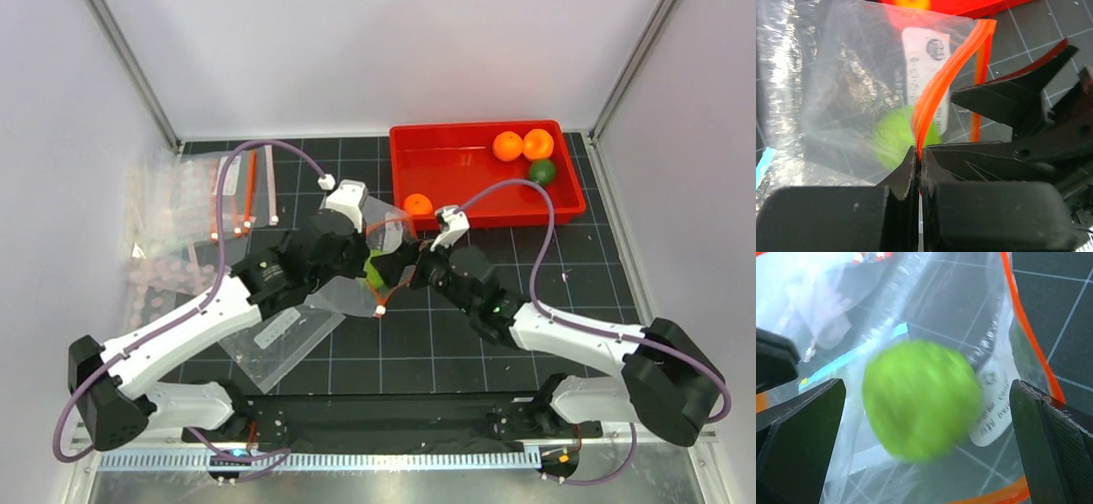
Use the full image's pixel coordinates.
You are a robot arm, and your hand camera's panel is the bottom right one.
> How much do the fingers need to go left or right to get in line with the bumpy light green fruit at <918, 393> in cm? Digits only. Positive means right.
-0.5
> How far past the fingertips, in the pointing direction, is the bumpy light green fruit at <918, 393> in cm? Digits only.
1.7
